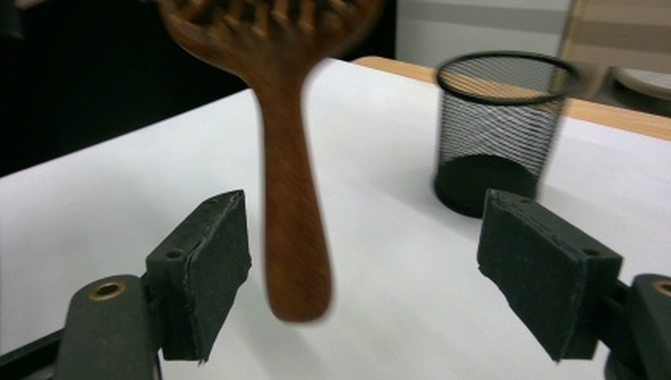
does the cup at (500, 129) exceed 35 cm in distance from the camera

No.

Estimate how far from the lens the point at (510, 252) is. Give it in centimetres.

8.5 cm.

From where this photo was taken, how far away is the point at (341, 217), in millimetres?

283 mm.

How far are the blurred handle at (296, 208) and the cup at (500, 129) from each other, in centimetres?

14.9 cm.

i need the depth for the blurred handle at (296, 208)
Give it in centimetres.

13.6 cm.

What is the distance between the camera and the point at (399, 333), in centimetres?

19.9 cm.

